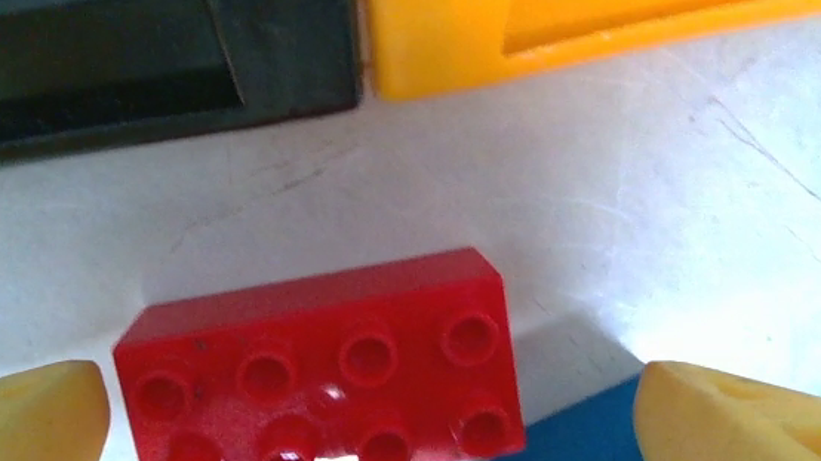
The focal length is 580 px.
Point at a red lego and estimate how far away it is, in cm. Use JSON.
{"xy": [274, 390], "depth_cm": 9.2}
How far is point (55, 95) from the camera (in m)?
0.067
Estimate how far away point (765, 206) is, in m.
0.116
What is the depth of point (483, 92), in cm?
10.9
